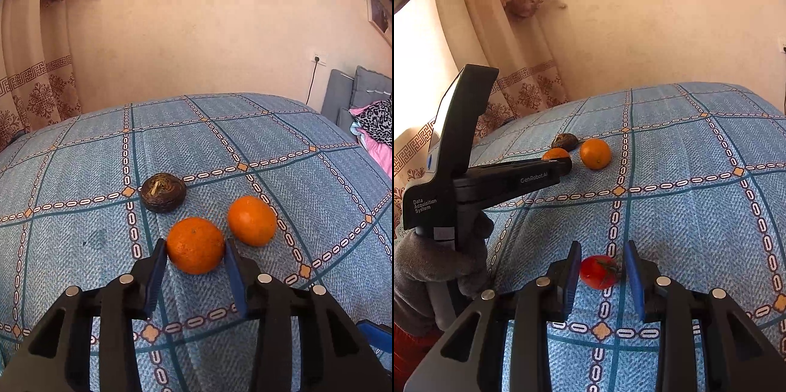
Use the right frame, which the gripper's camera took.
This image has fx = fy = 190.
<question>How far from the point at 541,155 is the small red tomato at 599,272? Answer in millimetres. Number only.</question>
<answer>237</answer>
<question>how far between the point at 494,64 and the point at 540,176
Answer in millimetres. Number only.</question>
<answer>767</answer>
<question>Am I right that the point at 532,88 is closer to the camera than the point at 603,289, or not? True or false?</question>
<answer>false</answer>
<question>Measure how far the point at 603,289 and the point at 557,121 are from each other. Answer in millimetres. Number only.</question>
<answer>370</answer>
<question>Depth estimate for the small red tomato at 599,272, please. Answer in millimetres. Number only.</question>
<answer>114</answer>
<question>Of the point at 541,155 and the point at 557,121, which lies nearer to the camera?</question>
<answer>point at 541,155</answer>
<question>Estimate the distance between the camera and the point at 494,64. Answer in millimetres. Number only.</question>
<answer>547</answer>
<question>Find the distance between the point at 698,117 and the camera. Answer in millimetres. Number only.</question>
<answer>225</answer>
